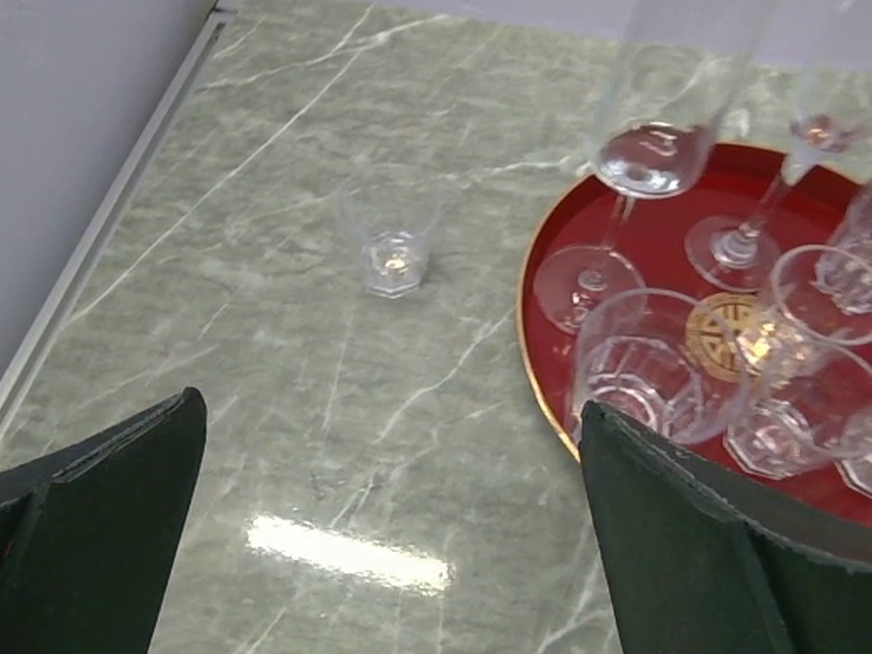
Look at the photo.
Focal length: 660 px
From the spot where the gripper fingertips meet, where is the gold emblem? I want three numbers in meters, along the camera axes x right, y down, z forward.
(0.194, -0.016, 0.278)
